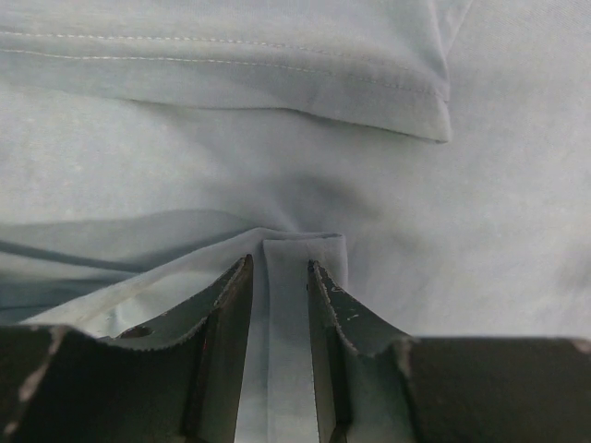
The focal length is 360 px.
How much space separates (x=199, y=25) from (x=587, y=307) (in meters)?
0.263

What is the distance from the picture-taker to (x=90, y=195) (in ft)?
0.456

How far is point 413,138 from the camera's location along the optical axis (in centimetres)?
16.0

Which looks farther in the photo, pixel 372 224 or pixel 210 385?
pixel 372 224

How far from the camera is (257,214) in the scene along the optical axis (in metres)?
0.155

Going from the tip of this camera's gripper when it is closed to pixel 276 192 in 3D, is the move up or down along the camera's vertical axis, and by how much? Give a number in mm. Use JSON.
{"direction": "up", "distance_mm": 31}

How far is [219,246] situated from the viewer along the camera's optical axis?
0.494 feet

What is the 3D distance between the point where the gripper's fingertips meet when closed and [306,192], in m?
0.034

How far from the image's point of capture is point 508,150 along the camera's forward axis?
173mm

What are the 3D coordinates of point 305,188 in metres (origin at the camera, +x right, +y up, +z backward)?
(0.005, 0.015, -0.156)

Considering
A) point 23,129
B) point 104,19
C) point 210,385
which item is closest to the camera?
point 210,385

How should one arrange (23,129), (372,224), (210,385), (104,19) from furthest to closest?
(372,224), (23,129), (104,19), (210,385)

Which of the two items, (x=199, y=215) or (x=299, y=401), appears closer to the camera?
(x=199, y=215)

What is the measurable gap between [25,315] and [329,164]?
14.0 cm

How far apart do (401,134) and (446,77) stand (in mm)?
28

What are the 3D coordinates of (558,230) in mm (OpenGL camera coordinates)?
(144, -4, -195)

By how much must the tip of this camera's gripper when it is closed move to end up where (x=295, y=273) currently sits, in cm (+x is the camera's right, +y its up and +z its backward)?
(0.7, -0.5, -1.2)

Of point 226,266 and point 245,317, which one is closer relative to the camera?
point 245,317

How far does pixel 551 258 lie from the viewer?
0.201m

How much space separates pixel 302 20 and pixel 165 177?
0.254 ft

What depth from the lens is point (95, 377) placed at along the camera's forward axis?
3.9 centimetres

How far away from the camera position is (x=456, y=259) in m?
0.185

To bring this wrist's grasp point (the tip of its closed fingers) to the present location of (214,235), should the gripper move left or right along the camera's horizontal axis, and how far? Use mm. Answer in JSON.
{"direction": "left", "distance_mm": 28}

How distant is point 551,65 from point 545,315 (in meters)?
0.141

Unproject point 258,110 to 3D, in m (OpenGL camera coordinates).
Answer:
(-0.014, 0.045, -0.143)

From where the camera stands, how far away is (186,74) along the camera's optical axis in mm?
118

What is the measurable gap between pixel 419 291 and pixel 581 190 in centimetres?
10.3
